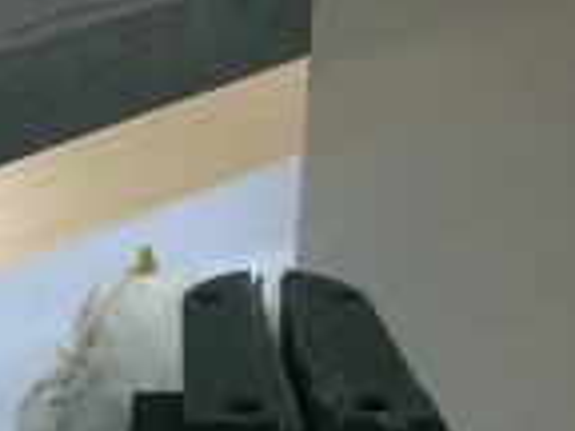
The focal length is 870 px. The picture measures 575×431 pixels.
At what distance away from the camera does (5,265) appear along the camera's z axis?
0.306 meters

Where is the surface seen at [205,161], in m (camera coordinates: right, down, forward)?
(-0.034, -0.021, 0.348)

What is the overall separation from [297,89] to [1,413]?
0.657 feet

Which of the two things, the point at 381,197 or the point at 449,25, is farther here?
the point at 381,197

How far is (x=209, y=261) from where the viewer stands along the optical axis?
0.945 feet

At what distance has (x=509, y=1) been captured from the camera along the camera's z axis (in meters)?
0.136

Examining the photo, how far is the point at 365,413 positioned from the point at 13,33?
155.1 cm

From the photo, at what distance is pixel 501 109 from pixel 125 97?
1.297 metres

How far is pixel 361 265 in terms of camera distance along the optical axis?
207 mm

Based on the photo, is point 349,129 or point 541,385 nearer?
point 541,385

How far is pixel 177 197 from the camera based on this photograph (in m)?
0.332

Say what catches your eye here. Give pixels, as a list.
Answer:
- small wrapped packet (101, 393)

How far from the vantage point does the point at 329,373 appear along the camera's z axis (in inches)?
3.44

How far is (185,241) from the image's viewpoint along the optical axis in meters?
0.295

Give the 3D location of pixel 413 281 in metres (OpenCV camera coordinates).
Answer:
(0.026, 0.014, 0.188)

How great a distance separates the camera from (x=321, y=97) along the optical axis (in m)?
0.200

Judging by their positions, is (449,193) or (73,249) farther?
(73,249)
